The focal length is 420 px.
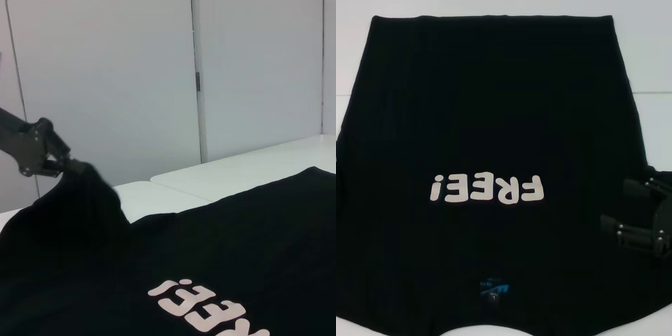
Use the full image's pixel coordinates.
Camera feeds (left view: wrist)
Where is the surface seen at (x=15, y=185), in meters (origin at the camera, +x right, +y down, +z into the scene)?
(-0.348, 0.039, 0.985)

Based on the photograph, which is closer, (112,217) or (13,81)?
(112,217)

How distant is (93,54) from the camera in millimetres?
902

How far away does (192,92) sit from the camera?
991 millimetres

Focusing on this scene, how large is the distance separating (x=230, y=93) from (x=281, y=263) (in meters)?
0.63

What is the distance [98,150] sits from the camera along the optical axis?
0.95 m

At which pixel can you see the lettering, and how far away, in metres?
(206,308), 0.394 metres

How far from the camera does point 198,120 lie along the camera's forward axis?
1013 mm

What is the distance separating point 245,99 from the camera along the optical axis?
3.463ft

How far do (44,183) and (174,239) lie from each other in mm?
554

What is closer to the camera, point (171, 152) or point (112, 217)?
point (112, 217)

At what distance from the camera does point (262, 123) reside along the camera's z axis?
109.5 centimetres

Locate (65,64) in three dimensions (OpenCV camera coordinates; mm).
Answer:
(-214, -216, 896)

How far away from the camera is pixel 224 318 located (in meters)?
0.38

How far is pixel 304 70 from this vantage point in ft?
3.70

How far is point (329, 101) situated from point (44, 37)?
0.75m

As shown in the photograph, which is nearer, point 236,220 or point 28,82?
point 236,220

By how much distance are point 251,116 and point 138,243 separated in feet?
2.05
